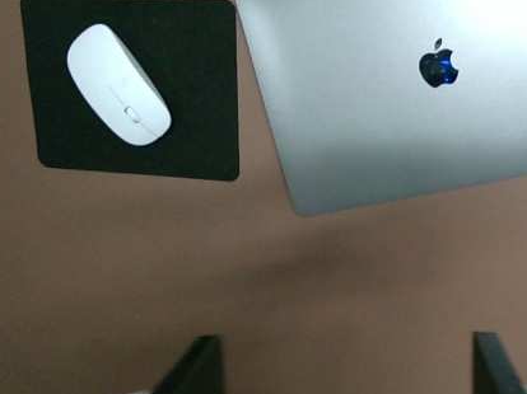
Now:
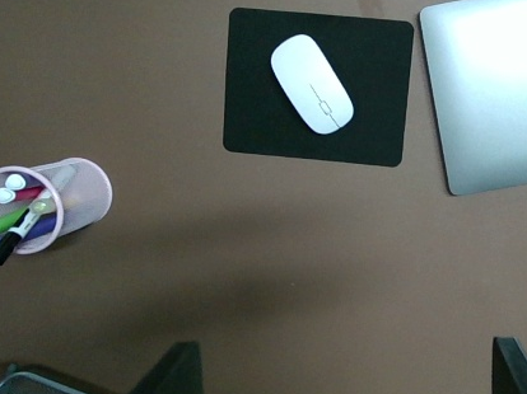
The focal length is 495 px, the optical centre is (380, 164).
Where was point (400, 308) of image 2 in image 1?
[256, 345]
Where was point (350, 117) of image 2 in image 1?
[169, 124]
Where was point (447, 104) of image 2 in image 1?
[280, 103]
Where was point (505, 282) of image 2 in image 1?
[377, 318]
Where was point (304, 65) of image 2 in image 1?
[102, 63]
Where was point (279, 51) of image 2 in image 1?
[74, 47]
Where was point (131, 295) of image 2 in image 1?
out of view
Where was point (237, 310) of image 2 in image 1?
[82, 343]
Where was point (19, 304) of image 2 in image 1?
out of view
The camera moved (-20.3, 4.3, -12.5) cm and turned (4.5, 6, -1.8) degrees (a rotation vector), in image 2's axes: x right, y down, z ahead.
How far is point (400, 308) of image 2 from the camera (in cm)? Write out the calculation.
Match in image 1: (256, 345)
Lens distortion: small
Without the rotation = (256, 345) rotated by (-4.5, -6, 1.8) degrees = (187, 392)
Parallax in x = 187 - 400 = -213 px
Pixels from centre = 187 - 380 = -193 px
Depth = (focal length * move right - pixels from centre * move ahead) / parallax = (495 * (-20.3) - (-193) * (-12.5)) / (-213) = (-10048.5 - 2412.5) / (-213) = -12461 / (-213) = 58.5 cm
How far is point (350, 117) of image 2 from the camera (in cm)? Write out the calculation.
Match in image 1: (169, 124)
Lens distortion: small
Without the rotation = (169, 124) rotated by (-4.5, -6, 1.8) degrees = (106, 154)
Parallax in x = 106 - 350 = -244 px
Pixels from centre = 106 - 380 = -274 px
Depth = (focal length * move right - pixels from centre * move ahead) / parallax = (495 * (-20.3) - (-274) * (-12.5)) / (-244) = (-10048.5 - 3425) / (-244) = -13473.5 / (-244) = 55.2 cm
